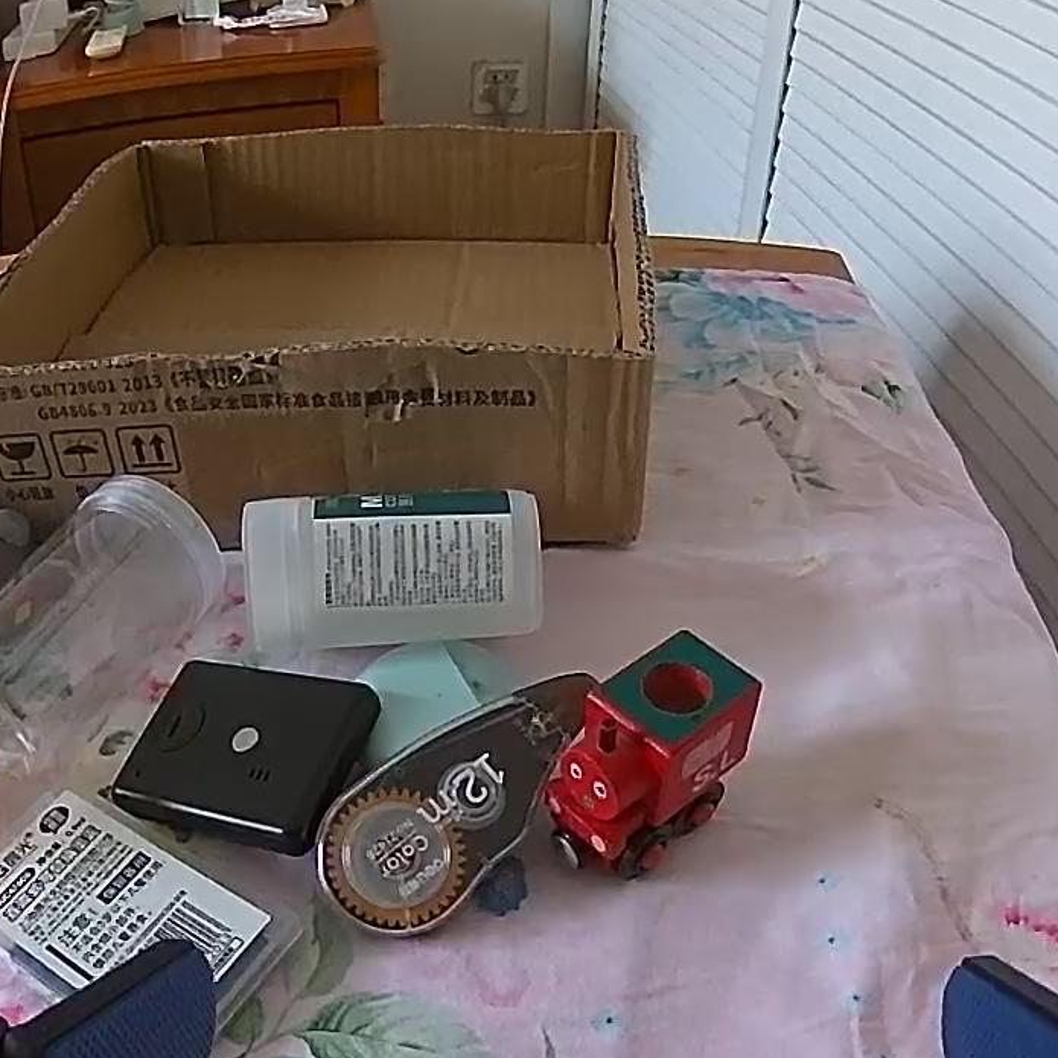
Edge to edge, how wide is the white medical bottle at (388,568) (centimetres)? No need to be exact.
4 cm
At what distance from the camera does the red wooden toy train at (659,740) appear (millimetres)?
268 mm
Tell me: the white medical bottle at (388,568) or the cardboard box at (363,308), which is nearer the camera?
the white medical bottle
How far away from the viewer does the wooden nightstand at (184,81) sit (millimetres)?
1074 mm
